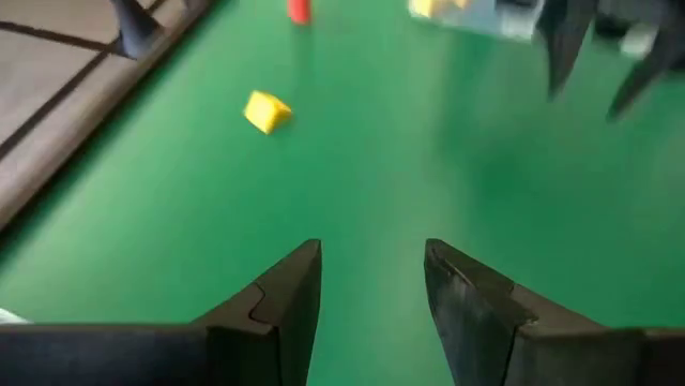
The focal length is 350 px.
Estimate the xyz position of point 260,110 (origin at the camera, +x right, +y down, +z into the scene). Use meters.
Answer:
(-0.088, -0.089, 0.363)

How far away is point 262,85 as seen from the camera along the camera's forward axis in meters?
0.40

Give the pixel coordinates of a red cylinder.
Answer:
(298, 11)

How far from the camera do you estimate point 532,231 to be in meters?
0.30

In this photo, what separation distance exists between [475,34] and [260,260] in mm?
388

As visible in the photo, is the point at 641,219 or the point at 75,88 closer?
the point at 641,219

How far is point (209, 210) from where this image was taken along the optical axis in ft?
1.04

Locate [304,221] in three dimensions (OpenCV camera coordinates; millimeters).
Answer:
(-36, 23, 309)

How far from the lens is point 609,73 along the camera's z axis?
40.4 cm

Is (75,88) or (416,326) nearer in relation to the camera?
(416,326)

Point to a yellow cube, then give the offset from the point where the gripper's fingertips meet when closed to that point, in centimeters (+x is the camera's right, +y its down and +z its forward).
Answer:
[268,110], offset (-9.0, -10.7, 25.0)

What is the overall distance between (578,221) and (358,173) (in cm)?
20.2

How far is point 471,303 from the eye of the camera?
0.07 meters

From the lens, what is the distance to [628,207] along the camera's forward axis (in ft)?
1.02

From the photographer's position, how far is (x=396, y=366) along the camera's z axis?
0.811 ft

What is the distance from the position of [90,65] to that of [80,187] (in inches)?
72.11

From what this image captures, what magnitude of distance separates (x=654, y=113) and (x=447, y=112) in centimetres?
22.3

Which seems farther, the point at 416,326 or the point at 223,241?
the point at 223,241

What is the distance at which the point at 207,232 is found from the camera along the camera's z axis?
0.30 meters
